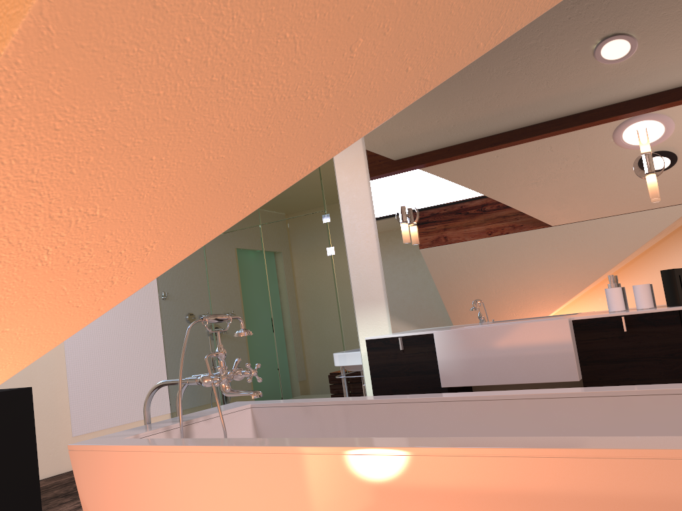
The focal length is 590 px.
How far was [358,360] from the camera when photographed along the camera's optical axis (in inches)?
147

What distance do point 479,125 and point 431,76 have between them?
2.47 metres

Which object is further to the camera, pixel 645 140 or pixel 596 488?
pixel 645 140

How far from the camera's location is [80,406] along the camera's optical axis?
4950mm

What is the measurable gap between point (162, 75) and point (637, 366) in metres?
2.41

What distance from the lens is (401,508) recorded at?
1.28 meters

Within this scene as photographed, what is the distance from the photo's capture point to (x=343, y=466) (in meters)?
1.35

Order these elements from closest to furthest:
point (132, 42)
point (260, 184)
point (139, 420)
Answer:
point (132, 42) → point (260, 184) → point (139, 420)

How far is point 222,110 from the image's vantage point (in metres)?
0.68

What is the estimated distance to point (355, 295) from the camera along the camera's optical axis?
3.55 meters

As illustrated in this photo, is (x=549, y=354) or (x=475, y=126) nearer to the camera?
(x=549, y=354)

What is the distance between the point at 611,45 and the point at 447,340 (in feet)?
5.45

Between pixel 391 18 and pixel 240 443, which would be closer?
pixel 391 18

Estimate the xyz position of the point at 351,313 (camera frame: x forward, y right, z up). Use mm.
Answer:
(4761, 83, -280)

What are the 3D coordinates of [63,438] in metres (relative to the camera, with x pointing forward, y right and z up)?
(4.79, -2.25, -1.30)

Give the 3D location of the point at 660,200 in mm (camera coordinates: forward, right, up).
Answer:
(2745, 1486, 365)

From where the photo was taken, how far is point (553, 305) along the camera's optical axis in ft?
9.75

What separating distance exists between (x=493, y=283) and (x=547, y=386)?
1.94 ft

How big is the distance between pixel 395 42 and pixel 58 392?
4848mm

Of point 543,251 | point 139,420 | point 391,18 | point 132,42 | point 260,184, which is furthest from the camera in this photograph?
point 139,420

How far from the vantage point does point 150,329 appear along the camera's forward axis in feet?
18.7

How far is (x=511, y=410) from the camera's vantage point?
72.7 inches

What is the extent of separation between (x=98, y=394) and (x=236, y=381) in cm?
118
